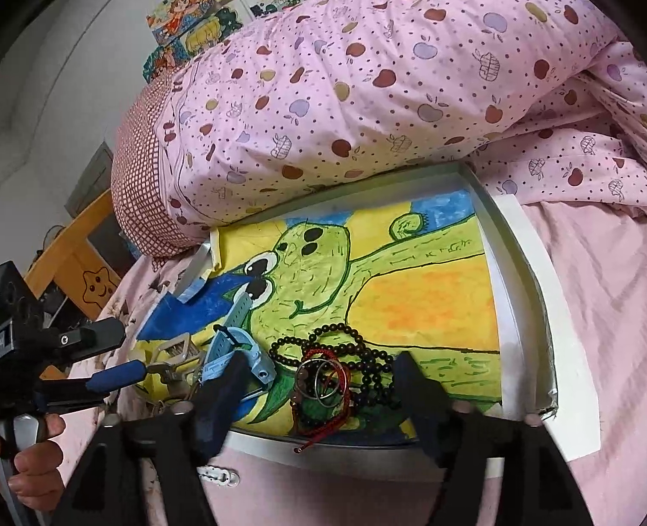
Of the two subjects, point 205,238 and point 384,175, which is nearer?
point 384,175

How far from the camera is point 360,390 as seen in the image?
148 millimetres

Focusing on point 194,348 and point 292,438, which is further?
point 194,348

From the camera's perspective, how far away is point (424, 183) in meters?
0.253

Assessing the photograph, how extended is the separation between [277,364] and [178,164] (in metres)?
0.255

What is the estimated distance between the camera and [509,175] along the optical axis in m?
0.219

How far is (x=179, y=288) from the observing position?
0.295 meters

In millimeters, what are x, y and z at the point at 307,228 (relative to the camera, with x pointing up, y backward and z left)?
(40, -305, 18)

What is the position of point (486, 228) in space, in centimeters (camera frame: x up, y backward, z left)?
(3.2, -19.0, -13.7)

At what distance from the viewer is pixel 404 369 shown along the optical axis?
0.313ft

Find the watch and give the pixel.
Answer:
(237, 353)

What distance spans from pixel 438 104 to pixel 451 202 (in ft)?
0.345

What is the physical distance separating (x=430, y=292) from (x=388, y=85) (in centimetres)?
16.0

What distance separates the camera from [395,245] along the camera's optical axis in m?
0.229

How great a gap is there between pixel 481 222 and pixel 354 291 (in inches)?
5.11

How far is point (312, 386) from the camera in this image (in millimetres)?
162

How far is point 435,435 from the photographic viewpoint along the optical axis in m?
0.063

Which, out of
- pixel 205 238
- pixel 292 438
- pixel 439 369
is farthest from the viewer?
pixel 205 238
